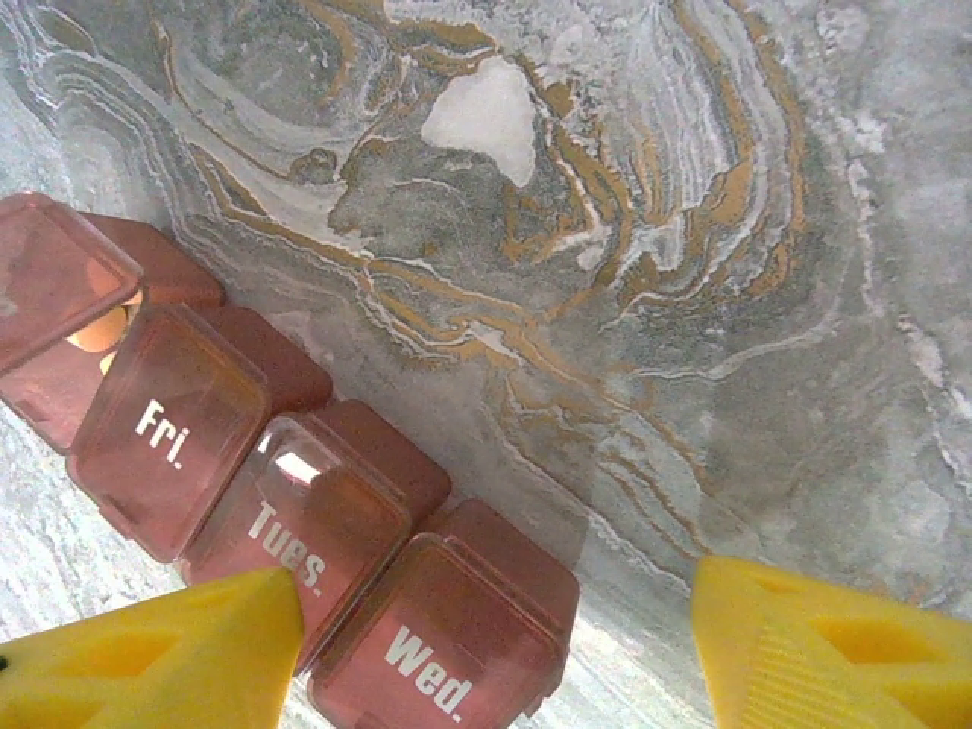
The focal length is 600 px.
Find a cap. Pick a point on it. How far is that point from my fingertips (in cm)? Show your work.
Where the fingertips would meet: at (494, 589), depth ≈ 9.3 cm
Cap: at (315, 504), depth ≈ 9.3 cm
Ahead = object depth − fingertip depth = 9.3 − 9.3 = 0.0 cm
Right of the fingertips ≈ -2.8 cm
Down from the fingertips ≈ -1.3 cm
Straight-line distance = √(ahead² + right² + down²) = √(0.0² + (-2.8)² + (-1.3)²) = 3.1 cm
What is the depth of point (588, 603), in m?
0.104
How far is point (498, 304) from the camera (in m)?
0.103
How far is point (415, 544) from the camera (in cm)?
9.0
